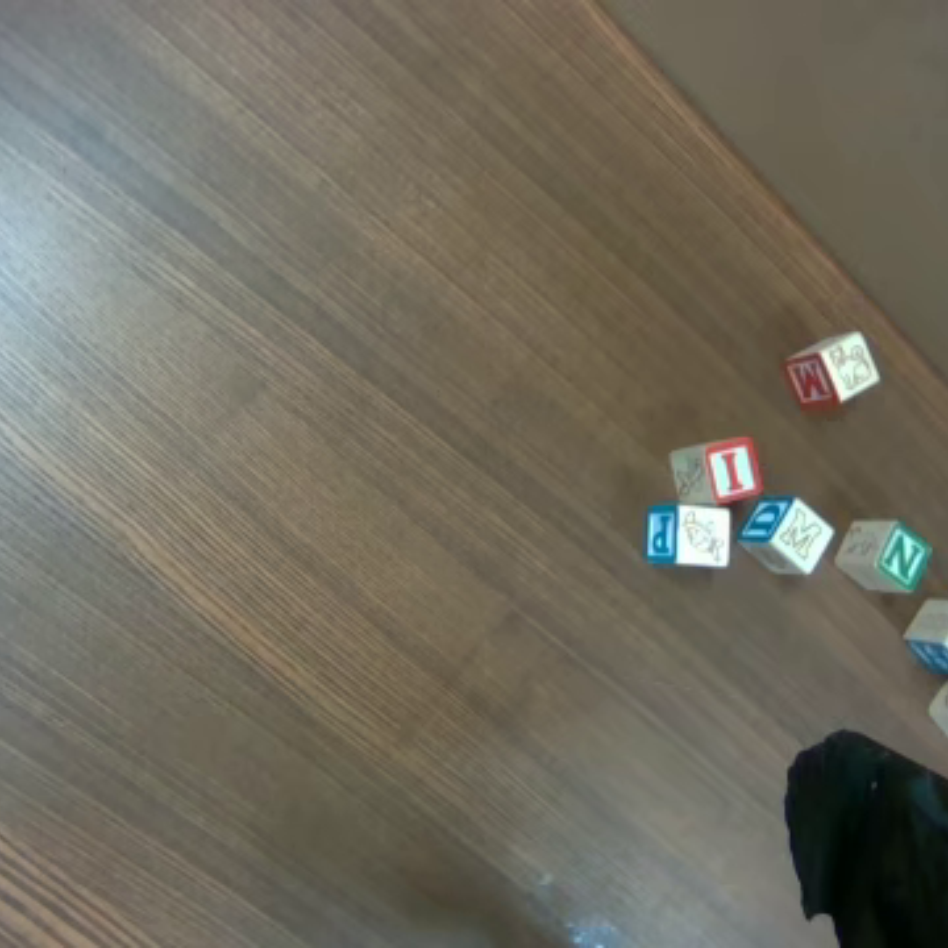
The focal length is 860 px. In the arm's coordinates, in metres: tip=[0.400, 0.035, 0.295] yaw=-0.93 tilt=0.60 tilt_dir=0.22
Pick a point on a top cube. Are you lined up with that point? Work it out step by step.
Top cube: pixel (830, 369)
Spot straight below the gripper: (218, 603)
Gap right in the picture ≈ 0.317 m
Gap up in the picture ≈ 0.125 m
Picture right, in the arm's axes = (cos(yaw), sin(yaw)) = (cos(-0.93), sin(-0.93)) = (0.598, -0.802)
Picture up, in the arm's axes = (-sin(yaw), cos(yaw)) = (0.802, 0.598)
Move = gap right × picture right + gap up × picture up = 0.317 × (0.598, -0.802) + 0.125 × (0.802, 0.598) = (0.290, -0.179) m
Goal = tip + move = (0.400, 0.035) + (0.290, -0.179) = (0.690, -0.144) m
Length of the move = √(0.290² + (-0.179)²) = 0.341 m
Lined up (within 0.02 m)? 0.341 ≥ 0.02, so no
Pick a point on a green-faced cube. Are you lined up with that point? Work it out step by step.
Green-faced cube: pixel (883, 556)
Spot straight below the gripper: (218, 603)
Gap right in the picture ≈ 0.349 m
Gap up in the picture ≈ 0.025 m
Picture right, in the arm's axes = (cos(yaw), sin(yaw)) = (cos(-0.93), sin(-0.93)) = (0.598, -0.802)
Picture up, in the arm's axes = (-sin(yaw), cos(yaw)) = (0.802, 0.598)
Move = gap right × picture right + gap up × picture up = 0.349 × (0.598, -0.802) + 0.025 × (0.802, 0.598) = (0.229, -0.265) m
Goal = tip + move = (0.400, 0.035) + (0.229, -0.265) = (0.629, -0.230) m
Length of the move = √(0.229² + (-0.265)²) = 0.350 m
Lined up (within 0.02 m)? 0.350 ≥ 0.02, so no
